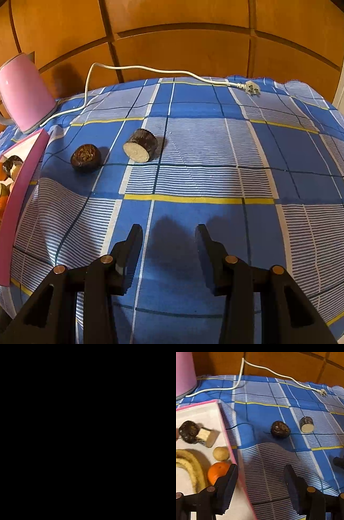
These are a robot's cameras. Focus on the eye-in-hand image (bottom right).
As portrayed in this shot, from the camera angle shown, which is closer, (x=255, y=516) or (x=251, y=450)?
(x=255, y=516)

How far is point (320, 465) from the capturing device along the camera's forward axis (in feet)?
0.732

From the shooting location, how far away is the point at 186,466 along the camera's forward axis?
0.150 meters

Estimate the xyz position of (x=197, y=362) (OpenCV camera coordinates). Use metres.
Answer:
(-0.268, -0.312, 0.370)

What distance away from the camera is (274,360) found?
42.9 centimetres

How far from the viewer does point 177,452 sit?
16.2 cm

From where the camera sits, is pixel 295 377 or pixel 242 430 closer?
pixel 242 430

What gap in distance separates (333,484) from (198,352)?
2.027ft

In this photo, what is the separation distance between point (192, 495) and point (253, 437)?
0.510 feet

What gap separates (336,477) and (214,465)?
0.245m

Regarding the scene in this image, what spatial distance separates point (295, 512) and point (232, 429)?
0.200 meters

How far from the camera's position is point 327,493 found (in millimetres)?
157

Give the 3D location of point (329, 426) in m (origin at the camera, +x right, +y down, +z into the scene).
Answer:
(0.220, -0.029, 0.321)

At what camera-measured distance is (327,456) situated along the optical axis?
24.3 centimetres

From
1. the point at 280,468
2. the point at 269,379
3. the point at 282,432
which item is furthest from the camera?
the point at 269,379

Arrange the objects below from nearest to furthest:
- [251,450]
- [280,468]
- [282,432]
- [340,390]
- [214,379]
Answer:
1. [280,468]
2. [251,450]
3. [282,432]
4. [214,379]
5. [340,390]

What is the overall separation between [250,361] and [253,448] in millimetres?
402

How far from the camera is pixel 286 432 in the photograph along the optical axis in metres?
0.246

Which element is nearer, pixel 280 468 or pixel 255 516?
pixel 255 516

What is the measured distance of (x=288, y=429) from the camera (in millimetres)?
251

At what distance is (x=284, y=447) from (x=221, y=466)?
13.8cm

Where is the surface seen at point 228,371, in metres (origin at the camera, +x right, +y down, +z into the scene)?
(-0.137, -0.280, 0.441)

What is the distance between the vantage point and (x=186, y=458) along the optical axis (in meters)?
0.157
